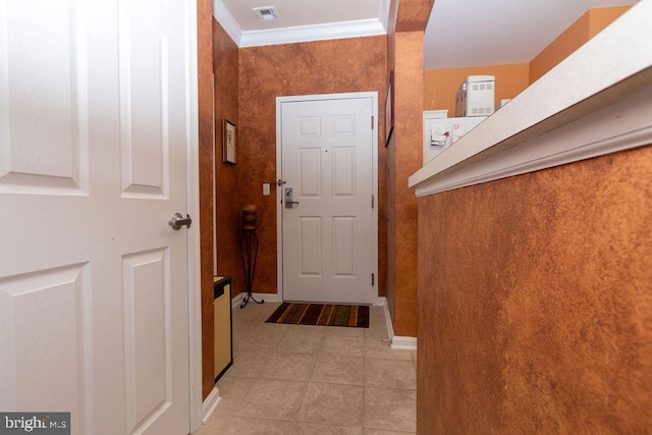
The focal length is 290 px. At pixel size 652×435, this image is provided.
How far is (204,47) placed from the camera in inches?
51.3

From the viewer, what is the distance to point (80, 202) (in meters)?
0.77

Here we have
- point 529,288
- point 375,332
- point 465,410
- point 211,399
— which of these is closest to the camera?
point 529,288

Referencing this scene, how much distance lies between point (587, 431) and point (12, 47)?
115cm

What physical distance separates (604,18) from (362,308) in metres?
3.38

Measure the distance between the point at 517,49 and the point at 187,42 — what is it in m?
3.50

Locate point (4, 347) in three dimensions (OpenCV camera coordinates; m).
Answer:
(-0.69, 0.28, 0.62)

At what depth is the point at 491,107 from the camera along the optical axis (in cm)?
243

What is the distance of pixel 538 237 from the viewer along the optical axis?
0.35 m

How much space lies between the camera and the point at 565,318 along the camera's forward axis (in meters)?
0.30

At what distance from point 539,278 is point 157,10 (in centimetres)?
137

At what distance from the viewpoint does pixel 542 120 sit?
0.29m

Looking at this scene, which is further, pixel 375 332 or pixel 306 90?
pixel 306 90

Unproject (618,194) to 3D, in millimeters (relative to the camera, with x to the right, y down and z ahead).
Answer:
(245, -20, 240)

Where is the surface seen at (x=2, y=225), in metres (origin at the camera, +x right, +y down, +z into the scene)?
(-0.68, 0.02, 0.60)

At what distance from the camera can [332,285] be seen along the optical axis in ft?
9.85

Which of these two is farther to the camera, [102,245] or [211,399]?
[211,399]

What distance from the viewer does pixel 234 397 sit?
1479mm

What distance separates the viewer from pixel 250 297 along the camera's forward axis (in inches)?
121

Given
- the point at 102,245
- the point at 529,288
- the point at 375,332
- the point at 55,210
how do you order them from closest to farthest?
1. the point at 529,288
2. the point at 55,210
3. the point at 102,245
4. the point at 375,332

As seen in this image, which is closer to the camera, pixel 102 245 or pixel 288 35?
pixel 102 245

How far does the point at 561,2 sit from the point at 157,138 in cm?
335

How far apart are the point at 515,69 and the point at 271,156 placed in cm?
310
